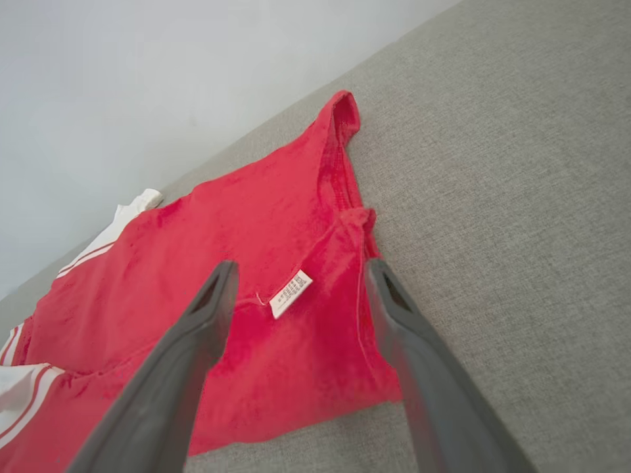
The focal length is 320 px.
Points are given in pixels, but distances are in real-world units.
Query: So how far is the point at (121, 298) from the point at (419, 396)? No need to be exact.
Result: 298mm
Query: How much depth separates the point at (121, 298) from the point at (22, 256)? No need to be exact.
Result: 361mm
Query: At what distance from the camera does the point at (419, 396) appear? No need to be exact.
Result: 66mm
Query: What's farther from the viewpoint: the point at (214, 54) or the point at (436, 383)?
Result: The point at (214, 54)
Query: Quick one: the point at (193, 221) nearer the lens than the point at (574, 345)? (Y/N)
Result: N
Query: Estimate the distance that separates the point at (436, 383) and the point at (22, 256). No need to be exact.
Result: 865mm
